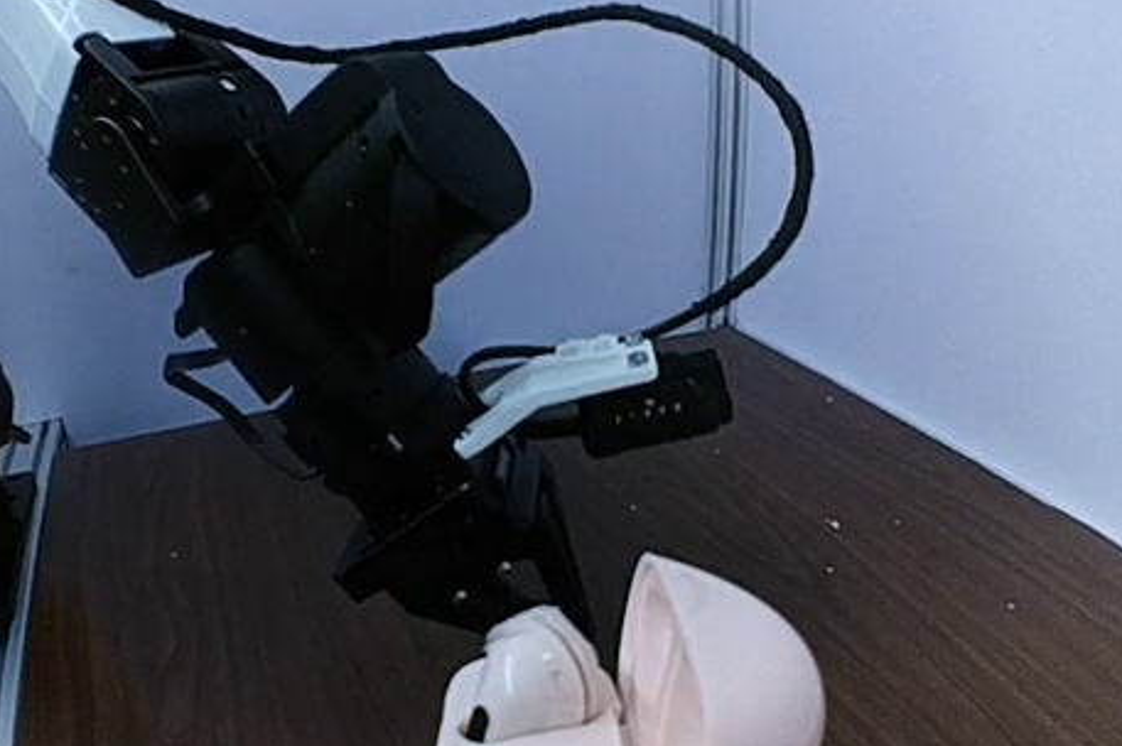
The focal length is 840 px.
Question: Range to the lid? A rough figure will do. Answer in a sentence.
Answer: I'd estimate 0.07 metres.

